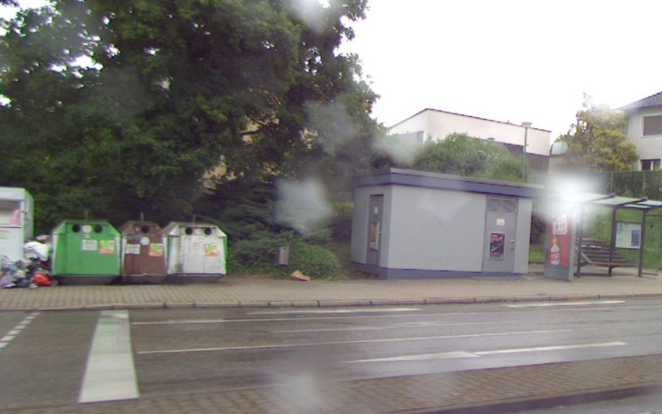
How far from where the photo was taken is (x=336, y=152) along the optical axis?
24.4 meters

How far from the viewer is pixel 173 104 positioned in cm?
2138

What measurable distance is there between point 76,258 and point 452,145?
2446cm

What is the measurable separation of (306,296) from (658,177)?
24421mm

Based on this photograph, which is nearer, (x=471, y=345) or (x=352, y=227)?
(x=471, y=345)

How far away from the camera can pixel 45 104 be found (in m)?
26.7

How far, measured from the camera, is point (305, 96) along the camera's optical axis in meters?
25.7

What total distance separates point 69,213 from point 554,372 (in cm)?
1728

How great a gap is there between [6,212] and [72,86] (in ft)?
19.3

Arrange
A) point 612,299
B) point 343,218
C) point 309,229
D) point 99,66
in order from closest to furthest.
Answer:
point 612,299, point 99,66, point 309,229, point 343,218

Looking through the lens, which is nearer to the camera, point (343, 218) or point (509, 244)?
point (509, 244)

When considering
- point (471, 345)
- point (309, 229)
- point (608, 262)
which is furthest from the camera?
point (608, 262)

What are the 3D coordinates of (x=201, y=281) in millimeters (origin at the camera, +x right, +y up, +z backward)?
(-3262, -1875, -19072)

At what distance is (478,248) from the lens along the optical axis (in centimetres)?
2357

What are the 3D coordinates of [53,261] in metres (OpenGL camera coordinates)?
(-6.47, -1.27, -18.13)

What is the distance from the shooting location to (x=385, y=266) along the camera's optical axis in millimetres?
22511

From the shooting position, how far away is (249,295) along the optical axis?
16920 millimetres

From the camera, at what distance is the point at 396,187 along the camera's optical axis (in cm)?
2255

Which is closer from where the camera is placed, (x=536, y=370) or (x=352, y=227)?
(x=536, y=370)

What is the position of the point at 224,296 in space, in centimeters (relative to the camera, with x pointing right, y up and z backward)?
(-236, -198, -1660)

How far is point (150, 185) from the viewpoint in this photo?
69.1 feet

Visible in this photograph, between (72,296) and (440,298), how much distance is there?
27.9ft

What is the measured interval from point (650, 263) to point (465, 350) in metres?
23.3
